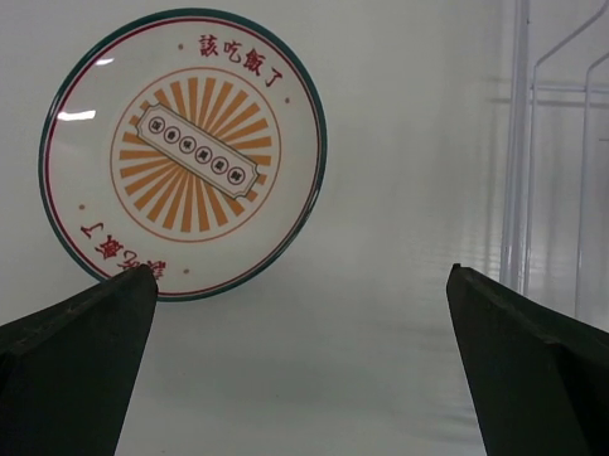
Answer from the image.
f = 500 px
Determine whether the surface at (450,398) is positioned farther from the camera than the surface at (29,166).
(A) Yes (B) No
=> (B)
How far off is the surface at (170,318) from whoever took this picture?
(A) 226.0 cm (B) 119.7 cm (C) 33.6 cm (D) 63.4 cm
=> (C)
How much distance lies between the surface at (29,166) and the surface at (450,398), point to point?
(A) 12.9 cm (B) 33.5 cm (C) 20.8 cm
=> (B)
How far into the scene is the surface at (336,437), counting from the camera?
(A) 44.1 cm (B) 30.9 cm
=> (B)
Looking at this photo, what's the depth of the surface at (341,103)?
(A) 33.4 cm (B) 50.8 cm (C) 14.5 cm (D) 22.0 cm
=> (A)
